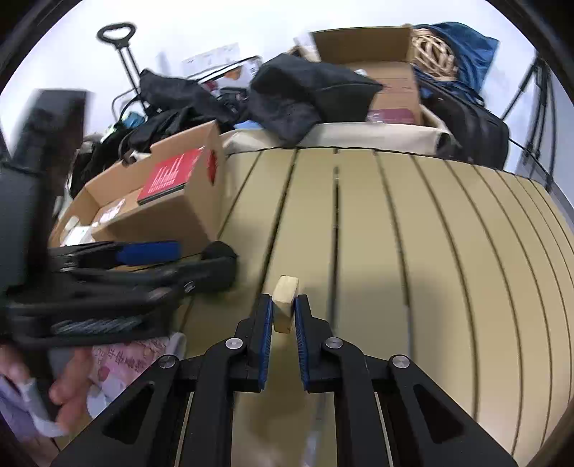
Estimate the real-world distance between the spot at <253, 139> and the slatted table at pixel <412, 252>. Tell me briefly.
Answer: Looks like 0.301 metres.
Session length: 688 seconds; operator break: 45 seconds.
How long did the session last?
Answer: The session lasted 688 seconds.
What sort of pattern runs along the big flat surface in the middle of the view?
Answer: It has dark lines running lengthwise across a pale surface.
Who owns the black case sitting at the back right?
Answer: I can't tell from the photo who owns it.
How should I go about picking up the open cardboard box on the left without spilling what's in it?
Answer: Keep it level, with both hands underneath.
